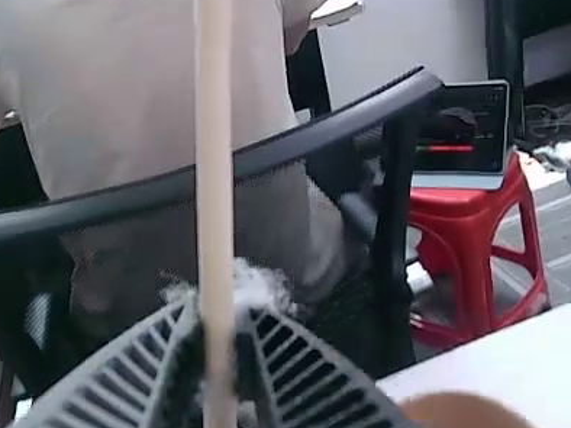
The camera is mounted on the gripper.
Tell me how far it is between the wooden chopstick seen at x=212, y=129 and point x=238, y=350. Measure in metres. approx 0.04 m
